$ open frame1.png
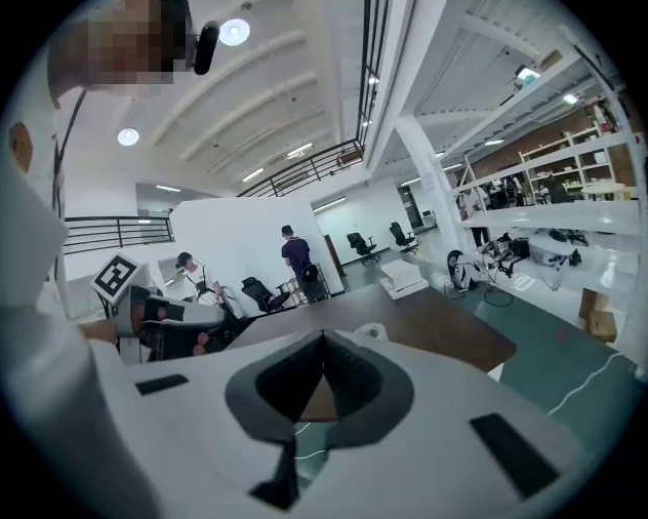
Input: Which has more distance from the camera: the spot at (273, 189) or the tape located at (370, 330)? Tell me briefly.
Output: That's the spot at (273, 189).
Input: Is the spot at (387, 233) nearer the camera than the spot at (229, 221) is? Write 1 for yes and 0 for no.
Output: 0
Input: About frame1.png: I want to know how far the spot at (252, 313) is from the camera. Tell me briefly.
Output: Looks like 334 cm.
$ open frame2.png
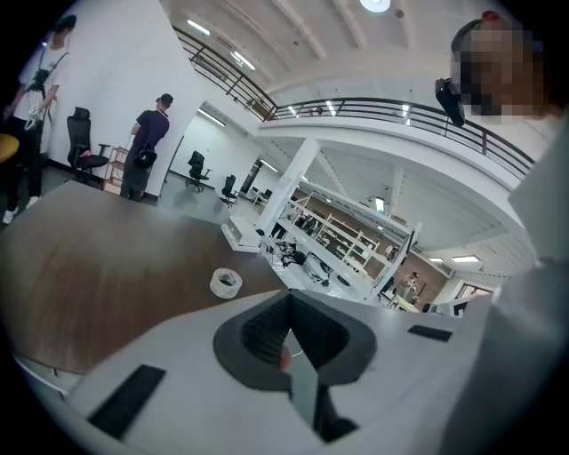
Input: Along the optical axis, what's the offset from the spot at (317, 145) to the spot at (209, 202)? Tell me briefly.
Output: Approximately 126 cm.
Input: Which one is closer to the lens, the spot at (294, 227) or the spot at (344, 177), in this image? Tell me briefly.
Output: Looks like the spot at (294, 227).
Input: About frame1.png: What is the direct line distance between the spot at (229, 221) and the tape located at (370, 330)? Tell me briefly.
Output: Estimated: 363 cm.
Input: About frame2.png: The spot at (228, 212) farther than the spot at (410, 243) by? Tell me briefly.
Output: About 276 cm further away.
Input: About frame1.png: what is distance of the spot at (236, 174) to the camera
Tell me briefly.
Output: It's about 657 cm away.
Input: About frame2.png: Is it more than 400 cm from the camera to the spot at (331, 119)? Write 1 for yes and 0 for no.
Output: 0
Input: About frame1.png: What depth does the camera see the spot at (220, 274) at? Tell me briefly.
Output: It's 329 cm away.
